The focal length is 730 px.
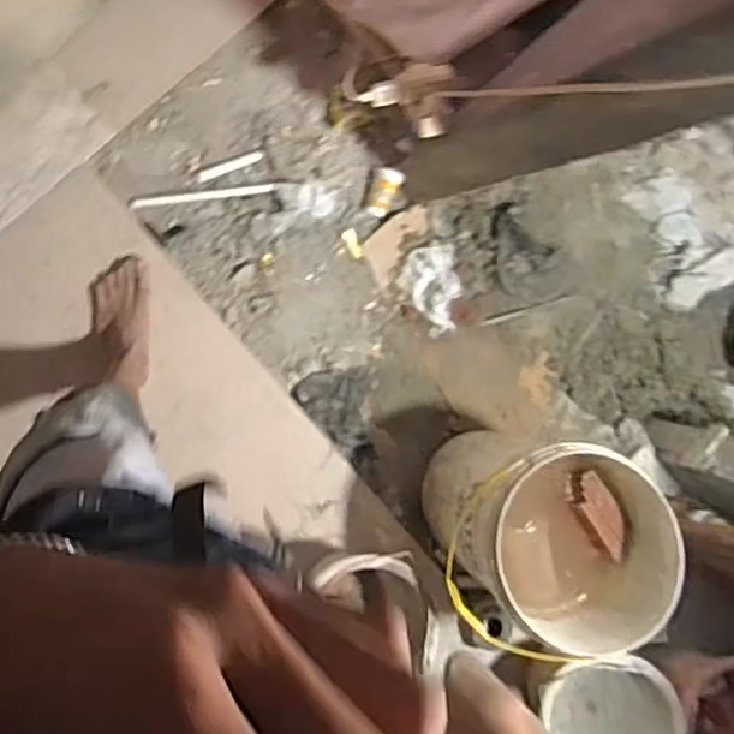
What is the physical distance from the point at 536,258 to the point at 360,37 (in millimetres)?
623

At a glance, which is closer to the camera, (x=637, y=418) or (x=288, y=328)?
(x=288, y=328)

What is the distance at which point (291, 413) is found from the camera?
4.879 feet

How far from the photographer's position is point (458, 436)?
62.93 inches

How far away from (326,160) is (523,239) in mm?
487

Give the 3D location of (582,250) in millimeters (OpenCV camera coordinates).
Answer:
(453, -280, 1738)

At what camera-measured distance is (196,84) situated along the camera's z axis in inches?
54.70

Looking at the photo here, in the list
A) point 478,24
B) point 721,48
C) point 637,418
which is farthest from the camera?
point 637,418

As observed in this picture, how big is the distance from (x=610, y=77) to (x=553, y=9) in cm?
84.6

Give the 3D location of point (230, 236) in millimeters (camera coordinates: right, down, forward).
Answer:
(-284, -272, 1453)

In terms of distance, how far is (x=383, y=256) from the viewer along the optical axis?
157.2 centimetres

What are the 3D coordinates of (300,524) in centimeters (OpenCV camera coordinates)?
(-14.9, 28.9, 153.6)

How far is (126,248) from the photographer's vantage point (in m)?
1.349

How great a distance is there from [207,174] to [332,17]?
0.418 meters

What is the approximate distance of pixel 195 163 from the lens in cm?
141.5

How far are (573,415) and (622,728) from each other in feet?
1.829

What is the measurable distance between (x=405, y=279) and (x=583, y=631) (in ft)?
2.203

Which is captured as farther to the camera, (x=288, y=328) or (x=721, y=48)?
(x=288, y=328)

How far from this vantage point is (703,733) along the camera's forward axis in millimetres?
1789

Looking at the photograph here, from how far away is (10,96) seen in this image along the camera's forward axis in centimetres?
121.9

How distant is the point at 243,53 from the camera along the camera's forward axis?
1410 millimetres

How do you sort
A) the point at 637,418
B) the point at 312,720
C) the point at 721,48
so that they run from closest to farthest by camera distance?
the point at 312,720
the point at 721,48
the point at 637,418

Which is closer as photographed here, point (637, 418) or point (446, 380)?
point (446, 380)
